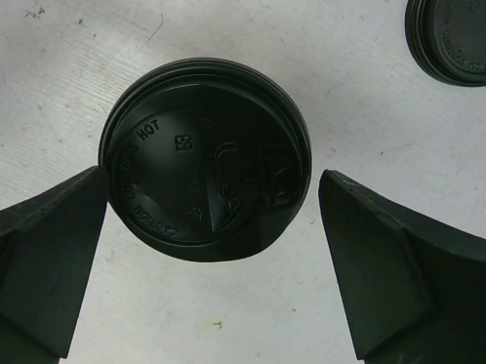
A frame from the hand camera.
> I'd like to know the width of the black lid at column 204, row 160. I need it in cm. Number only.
8.5
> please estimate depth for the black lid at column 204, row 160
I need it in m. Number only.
0.148
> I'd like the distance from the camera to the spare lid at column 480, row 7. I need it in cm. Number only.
21.5
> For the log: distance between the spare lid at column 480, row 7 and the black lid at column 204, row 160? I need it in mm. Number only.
187
